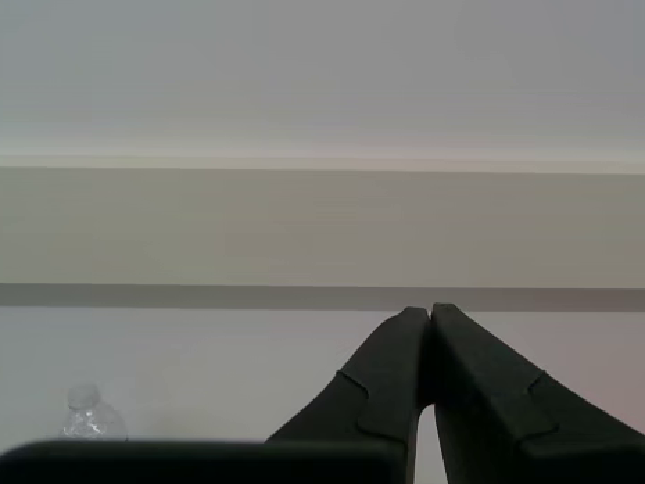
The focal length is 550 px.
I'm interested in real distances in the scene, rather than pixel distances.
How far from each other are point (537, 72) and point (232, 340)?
12.96 inches

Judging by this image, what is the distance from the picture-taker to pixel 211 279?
44.8 cm

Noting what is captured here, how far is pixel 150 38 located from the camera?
0.403m

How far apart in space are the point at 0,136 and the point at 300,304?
0.266m

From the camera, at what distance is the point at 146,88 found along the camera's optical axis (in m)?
0.414

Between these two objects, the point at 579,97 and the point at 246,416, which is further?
the point at 246,416

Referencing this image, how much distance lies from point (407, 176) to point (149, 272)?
22.1 cm

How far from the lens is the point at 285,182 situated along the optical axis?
1.359 ft

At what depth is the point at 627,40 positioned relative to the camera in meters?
0.376

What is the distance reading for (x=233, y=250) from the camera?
43.7 centimetres

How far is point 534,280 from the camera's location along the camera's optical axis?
426 millimetres

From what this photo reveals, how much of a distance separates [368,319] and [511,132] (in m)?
0.192

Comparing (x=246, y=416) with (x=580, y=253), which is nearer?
(x=580, y=253)

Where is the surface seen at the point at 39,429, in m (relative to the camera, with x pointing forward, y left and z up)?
(0.527, 0.262, -0.174)

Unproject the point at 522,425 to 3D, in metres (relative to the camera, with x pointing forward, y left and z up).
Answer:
(0.058, -0.022, -0.020)

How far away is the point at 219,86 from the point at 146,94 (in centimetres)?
5.6

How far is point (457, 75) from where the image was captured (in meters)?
0.394

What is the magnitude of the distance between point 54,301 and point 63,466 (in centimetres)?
49.4

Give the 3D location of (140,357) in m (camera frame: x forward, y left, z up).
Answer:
(0.493, 0.159, -0.101)

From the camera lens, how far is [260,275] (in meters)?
0.444

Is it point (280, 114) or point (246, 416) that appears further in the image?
point (246, 416)
